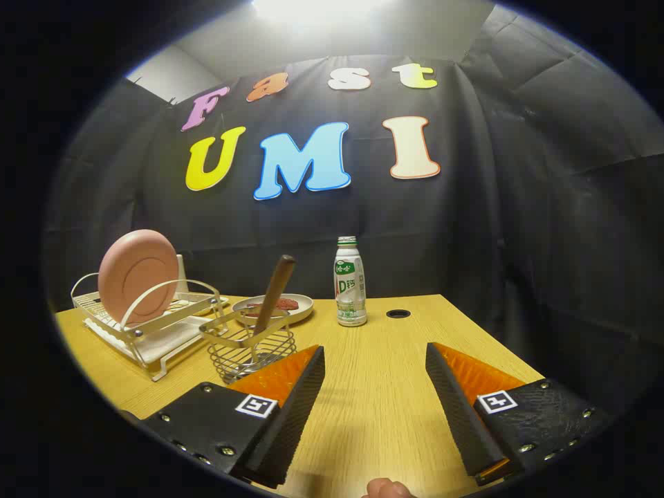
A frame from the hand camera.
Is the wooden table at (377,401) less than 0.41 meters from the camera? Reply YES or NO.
YES
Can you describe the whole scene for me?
A two-jawed gripper with black and orange fingers reaches over a light wooden table holding a dish rack, a wire basket, a plate and a bottle. Behind the table hangs a black cloth backdrop with colourful letters spelling "Fast UMI". The view is rounded and dark at the corners, as if through a fisheye lens.
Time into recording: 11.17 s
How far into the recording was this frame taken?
11.17 s
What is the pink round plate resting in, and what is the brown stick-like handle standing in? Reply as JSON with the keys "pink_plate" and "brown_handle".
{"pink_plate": "wire dish rack", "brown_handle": "wire basket"}
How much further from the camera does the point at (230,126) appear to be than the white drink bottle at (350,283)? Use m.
0.392 meters
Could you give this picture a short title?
Gripper facing a tabletop scene
